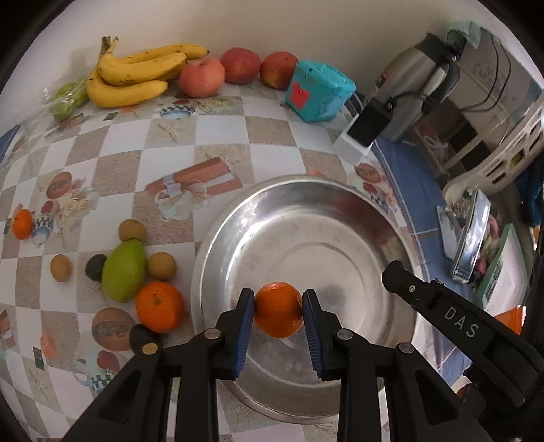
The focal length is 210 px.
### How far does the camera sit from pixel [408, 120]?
about 31.7 centimetres

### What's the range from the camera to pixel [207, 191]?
about 20.3 centimetres

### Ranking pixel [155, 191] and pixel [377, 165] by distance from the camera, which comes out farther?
pixel [377, 165]

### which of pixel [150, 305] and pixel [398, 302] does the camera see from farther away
pixel [398, 302]

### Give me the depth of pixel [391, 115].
about 20.9 centimetres

